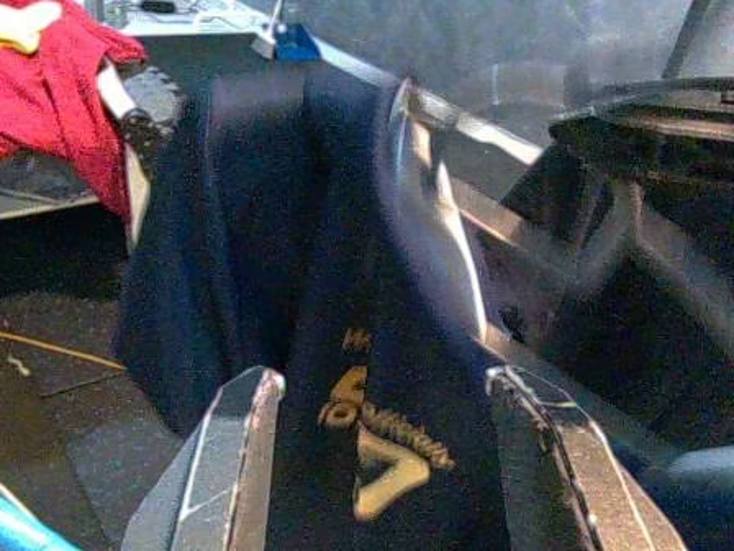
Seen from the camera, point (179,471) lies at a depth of 8.1 centimeters.
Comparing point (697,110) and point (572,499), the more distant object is point (697,110).
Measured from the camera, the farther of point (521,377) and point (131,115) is point (131,115).
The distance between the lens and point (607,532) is 7.2 centimeters.
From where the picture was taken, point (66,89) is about 112.6 centimeters away.
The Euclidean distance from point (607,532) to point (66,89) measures 123.2 centimeters.
